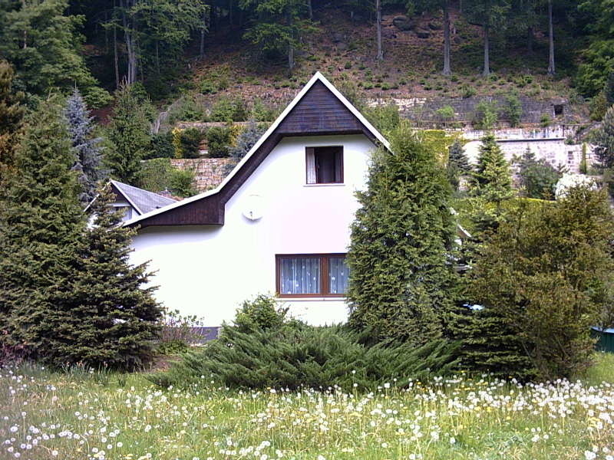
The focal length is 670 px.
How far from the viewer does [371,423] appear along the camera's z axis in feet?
22.9

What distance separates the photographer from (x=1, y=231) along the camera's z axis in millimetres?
12141

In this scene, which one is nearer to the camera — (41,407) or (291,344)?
(41,407)

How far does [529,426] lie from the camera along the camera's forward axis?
7.14 metres

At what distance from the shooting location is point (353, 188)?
15.2m

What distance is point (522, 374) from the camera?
34.1ft

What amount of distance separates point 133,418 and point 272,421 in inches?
64.1

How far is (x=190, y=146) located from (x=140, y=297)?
108ft

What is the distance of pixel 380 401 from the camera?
8648 millimetres

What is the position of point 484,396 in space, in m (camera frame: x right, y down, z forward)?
(2.14, 2.01, 8.05)

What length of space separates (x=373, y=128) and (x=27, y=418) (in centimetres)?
951

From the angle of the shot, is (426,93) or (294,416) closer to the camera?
(294,416)

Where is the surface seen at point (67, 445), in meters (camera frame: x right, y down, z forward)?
(-2.25, 2.02, 6.26)

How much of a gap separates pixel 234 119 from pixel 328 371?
41.1m

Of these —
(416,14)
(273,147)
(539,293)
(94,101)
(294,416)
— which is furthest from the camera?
(416,14)

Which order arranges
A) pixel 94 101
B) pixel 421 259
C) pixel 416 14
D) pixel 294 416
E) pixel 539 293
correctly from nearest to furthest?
pixel 294 416, pixel 539 293, pixel 421 259, pixel 94 101, pixel 416 14

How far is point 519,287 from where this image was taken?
30.5 ft

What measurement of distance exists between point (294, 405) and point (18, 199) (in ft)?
23.1

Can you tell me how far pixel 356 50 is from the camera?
69.5m

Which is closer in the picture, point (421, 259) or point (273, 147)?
point (421, 259)

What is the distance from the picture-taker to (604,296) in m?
10.1

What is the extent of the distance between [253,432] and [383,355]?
11.3 feet

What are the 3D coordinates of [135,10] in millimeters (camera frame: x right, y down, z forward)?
(-14802, -18975, 57719)
